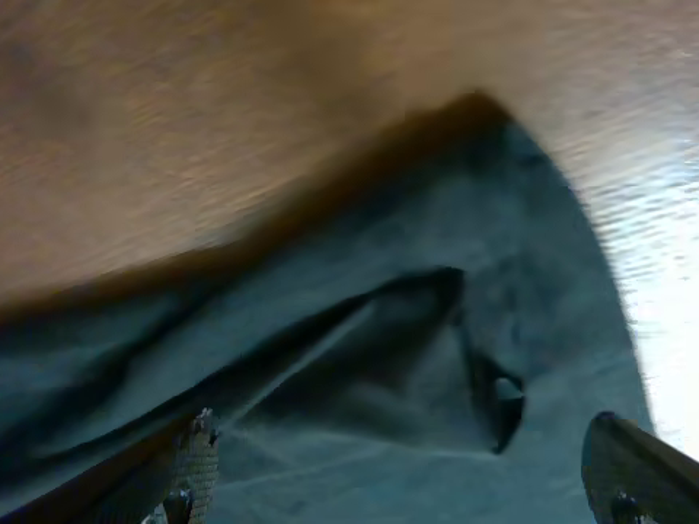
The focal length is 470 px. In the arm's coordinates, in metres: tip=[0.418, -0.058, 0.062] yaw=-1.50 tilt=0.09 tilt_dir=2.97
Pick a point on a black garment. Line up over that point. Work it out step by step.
Black garment: at (423, 328)
Where the gripper would land: (406, 263)
Offset right in the picture ≈ 0.006 m
Offset up in the picture ≈ -0.025 m
Picture right, in the arm's axes = (cos(yaw), sin(yaw)) = (cos(-1.50), sin(-1.50)) = (0.071, -0.997)
Picture up, in the arm's axes = (-sin(yaw), cos(yaw)) = (0.997, 0.071)
Move = offset right × picture right + offset up × picture up = 0.006 × (0.071, -0.997) + (-0.025) × (0.997, 0.071) = (-0.024, -0.008) m
New position = tip + move = (0.418, -0.058) + (-0.024, -0.008) = (0.394, -0.066) m
Length of the move = √((-0.024)² + (-0.008)²) = 0.025 m
Already lined up (within 0.02 m)? 0.025 ≥ 0.02, so no
